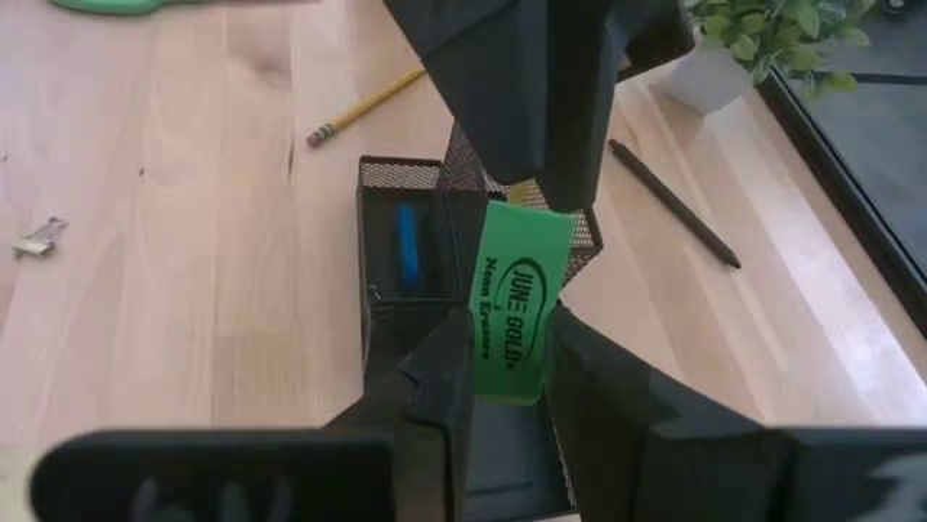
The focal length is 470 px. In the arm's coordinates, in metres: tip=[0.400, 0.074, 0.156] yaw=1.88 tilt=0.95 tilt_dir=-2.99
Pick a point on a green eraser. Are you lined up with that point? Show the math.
Green eraser: pixel (510, 299)
Spot straight below the gripper: (505, 339)
Gap right in the picture ≈ -0.003 m
Gap up in the picture ≈ 0.003 m
Picture right, in the arm's axes = (cos(yaw), sin(yaw)) = (cos(1.88), sin(1.88)) = (-0.304, 0.953)
Picture up, in the arm's axes = (-sin(yaw), cos(yaw)) = (-0.953, -0.304)
Move = gap right · picture right + gap up · picture up = -0.003 · (-0.304, 0.953) + 0.003 · (-0.953, -0.304) = (-0.002, -0.004) m
New position = tip + move = (0.400, 0.074) + (-0.002, -0.004) = (0.398, 0.070) m
Distance to move = √((-0.002)² + (-0.004)²) = 0.004 m
Lined up (within 0.02 m)? 0.004 < 0.02, so yes
